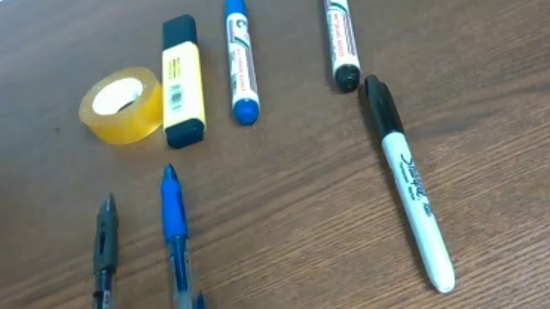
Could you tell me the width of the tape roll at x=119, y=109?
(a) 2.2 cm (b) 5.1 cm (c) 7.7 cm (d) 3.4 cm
(b) 5.1 cm
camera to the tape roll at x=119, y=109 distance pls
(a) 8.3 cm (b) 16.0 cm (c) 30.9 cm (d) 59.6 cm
(c) 30.9 cm
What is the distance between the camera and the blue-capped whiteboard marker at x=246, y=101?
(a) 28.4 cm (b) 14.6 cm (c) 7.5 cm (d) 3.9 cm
(a) 28.4 cm
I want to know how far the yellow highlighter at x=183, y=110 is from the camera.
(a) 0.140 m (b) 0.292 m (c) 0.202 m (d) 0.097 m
(b) 0.292 m
